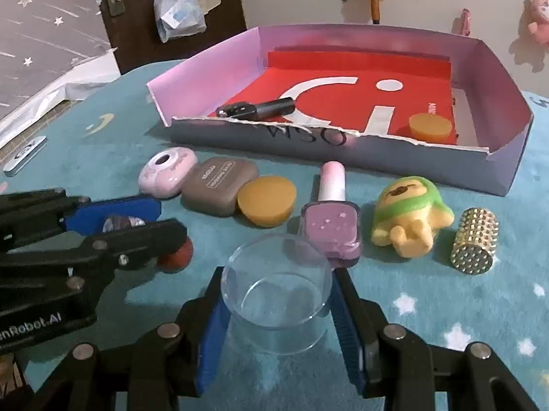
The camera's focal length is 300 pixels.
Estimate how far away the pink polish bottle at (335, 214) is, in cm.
17.1
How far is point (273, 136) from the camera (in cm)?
21.9
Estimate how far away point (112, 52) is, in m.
0.717
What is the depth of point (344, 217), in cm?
16.1
